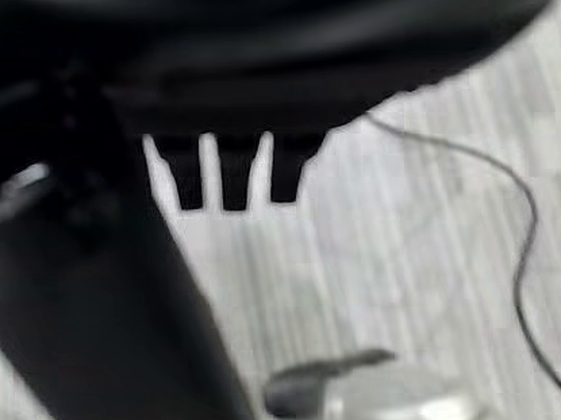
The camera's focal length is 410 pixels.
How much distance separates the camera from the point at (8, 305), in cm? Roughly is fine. 6 cm.
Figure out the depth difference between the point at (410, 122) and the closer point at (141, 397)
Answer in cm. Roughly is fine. 68 cm.
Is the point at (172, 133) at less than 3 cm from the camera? No.
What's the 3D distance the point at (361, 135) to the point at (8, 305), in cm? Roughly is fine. 73 cm.
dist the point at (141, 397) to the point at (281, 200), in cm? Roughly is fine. 9 cm.
